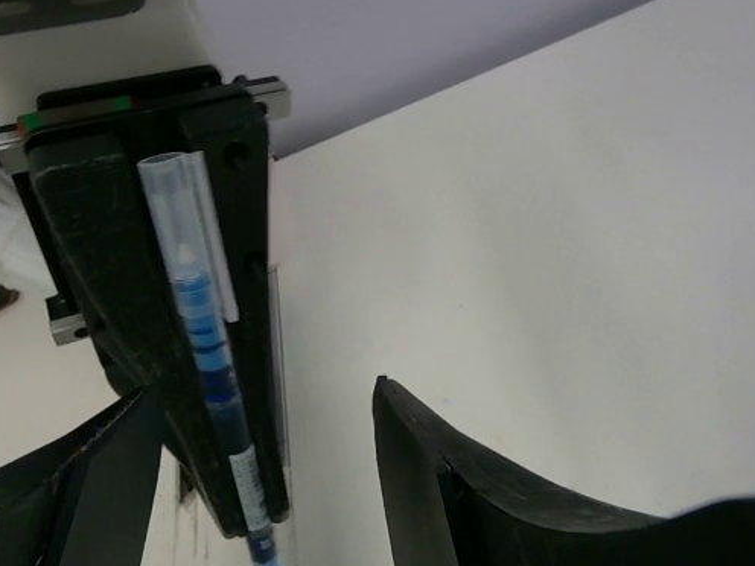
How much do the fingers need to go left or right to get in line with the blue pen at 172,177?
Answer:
Left by 2.4 centimetres
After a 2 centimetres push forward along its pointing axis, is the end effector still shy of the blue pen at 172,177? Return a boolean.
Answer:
True
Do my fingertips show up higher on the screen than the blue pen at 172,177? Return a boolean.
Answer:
False
